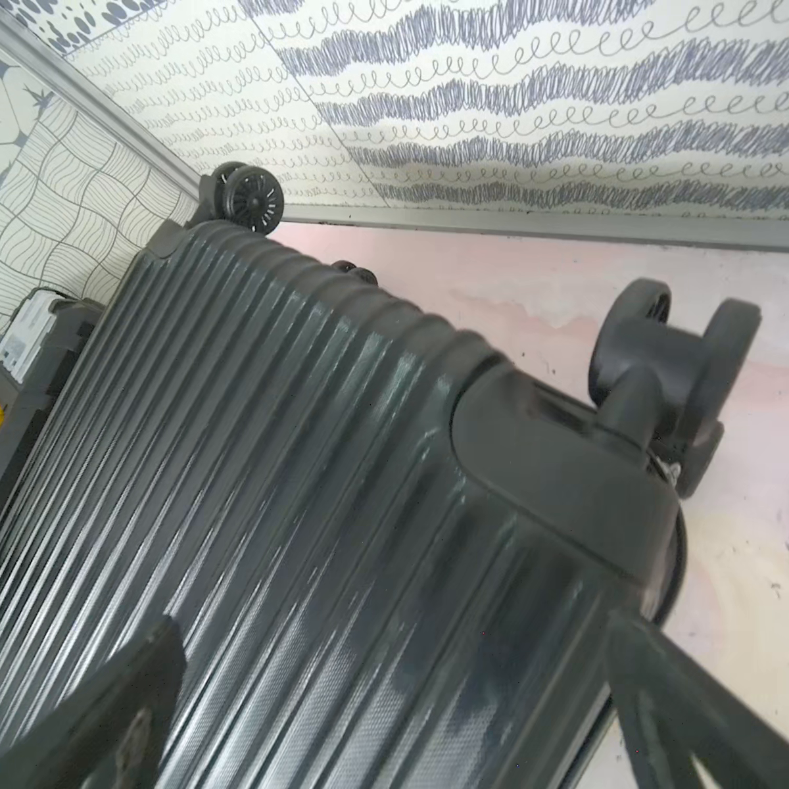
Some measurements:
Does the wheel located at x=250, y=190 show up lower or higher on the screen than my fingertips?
higher
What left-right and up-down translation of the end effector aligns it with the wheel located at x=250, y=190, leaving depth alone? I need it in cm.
left by 11.2 cm; up by 6.2 cm
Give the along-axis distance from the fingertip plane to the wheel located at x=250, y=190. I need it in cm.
32.0 cm
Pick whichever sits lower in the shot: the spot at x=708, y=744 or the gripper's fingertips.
the spot at x=708, y=744
